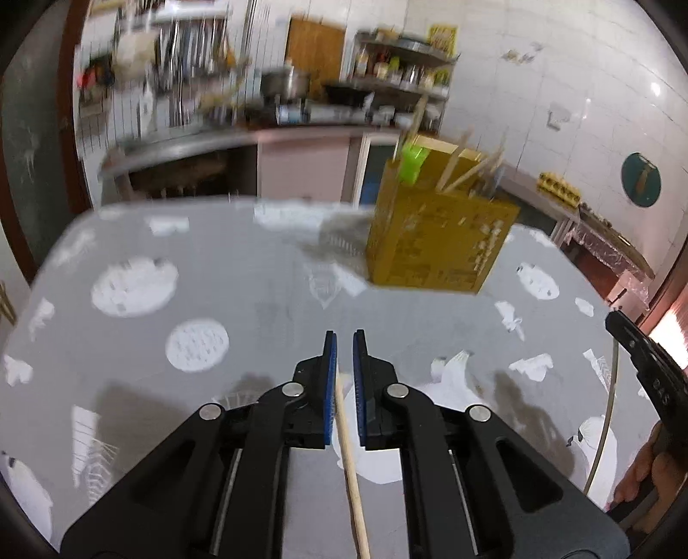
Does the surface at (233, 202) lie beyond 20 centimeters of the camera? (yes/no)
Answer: yes
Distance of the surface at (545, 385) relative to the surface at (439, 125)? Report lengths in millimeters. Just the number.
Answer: 2022
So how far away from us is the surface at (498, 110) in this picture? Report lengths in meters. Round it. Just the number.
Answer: 1.35
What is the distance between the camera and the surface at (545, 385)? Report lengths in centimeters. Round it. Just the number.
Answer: 22
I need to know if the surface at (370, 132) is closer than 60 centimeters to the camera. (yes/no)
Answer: no
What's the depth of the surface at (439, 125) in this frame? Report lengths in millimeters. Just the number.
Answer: 1718
